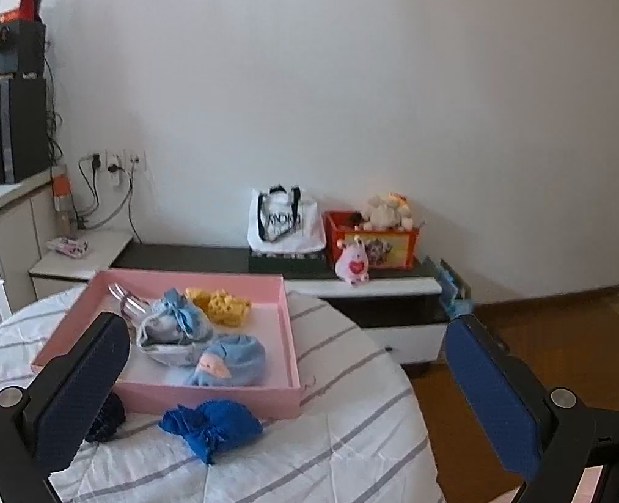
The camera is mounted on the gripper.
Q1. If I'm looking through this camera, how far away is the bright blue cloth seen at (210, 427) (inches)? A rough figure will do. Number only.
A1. 11

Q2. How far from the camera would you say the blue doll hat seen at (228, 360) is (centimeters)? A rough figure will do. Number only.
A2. 38

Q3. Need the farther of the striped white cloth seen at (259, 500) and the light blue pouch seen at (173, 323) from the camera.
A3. light blue pouch

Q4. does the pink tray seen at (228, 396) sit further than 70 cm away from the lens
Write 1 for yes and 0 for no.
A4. 0

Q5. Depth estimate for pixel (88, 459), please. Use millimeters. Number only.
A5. 259

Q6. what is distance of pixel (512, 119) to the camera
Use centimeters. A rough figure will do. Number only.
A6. 149

